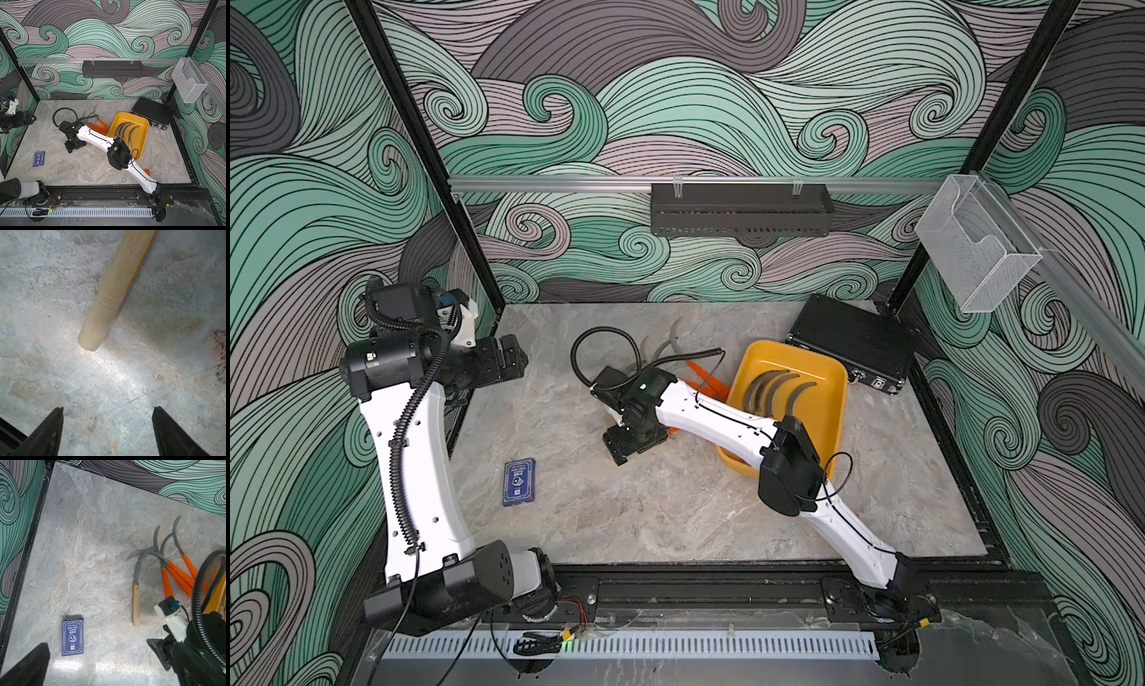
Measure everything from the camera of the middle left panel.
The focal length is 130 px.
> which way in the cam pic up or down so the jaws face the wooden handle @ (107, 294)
up
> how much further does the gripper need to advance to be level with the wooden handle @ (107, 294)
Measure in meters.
0.046 m
